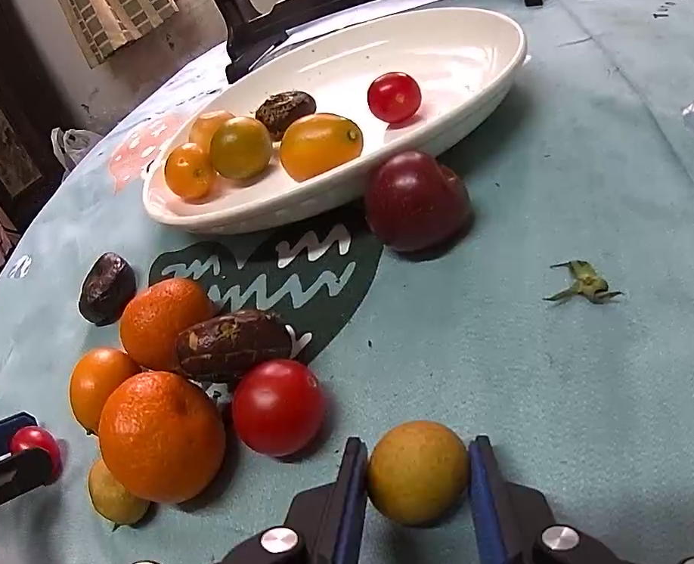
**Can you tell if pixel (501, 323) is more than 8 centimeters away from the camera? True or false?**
true

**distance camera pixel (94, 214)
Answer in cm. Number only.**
39.8

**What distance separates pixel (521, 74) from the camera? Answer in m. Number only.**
0.263

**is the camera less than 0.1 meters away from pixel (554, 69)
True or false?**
false

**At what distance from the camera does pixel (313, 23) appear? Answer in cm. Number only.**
57.6

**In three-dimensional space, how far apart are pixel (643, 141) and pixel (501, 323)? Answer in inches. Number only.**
4.5

